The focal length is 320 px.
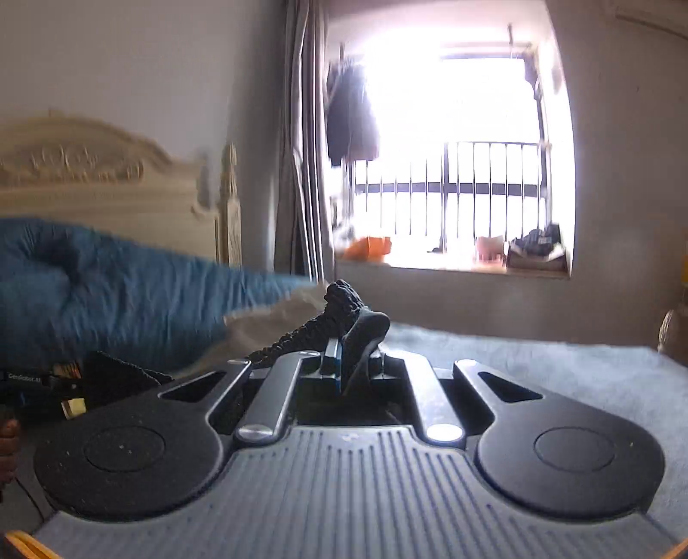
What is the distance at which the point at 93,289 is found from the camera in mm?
625

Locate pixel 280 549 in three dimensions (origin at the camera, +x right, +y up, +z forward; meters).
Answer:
(-0.011, -0.040, 0.034)

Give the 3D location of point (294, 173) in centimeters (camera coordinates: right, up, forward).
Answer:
(-43.7, 78.8, 229.9)

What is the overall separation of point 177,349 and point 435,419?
0.837 meters

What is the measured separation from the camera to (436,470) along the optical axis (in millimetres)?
50

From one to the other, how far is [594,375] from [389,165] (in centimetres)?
249.8

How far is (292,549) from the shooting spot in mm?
34

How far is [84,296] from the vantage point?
1.930 ft

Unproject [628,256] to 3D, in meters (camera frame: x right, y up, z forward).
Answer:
(1.554, 0.125, 1.305)

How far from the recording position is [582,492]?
3.7cm

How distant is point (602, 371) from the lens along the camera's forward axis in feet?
2.432

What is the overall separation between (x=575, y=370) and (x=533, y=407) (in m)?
0.995

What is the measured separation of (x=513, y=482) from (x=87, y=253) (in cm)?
101.0

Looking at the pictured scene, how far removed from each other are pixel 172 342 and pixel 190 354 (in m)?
0.061

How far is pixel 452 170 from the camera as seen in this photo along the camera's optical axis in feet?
8.357

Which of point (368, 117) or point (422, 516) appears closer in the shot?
point (422, 516)

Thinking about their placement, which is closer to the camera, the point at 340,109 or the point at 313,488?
the point at 313,488

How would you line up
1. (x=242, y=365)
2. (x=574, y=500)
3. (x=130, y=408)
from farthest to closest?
1. (x=242, y=365)
2. (x=130, y=408)
3. (x=574, y=500)

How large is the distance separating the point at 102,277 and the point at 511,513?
941 millimetres

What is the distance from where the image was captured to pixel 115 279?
27.36 inches

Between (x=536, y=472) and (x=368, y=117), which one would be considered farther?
(x=368, y=117)

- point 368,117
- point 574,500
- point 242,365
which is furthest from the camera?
point 368,117

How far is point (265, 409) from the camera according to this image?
2.59 inches
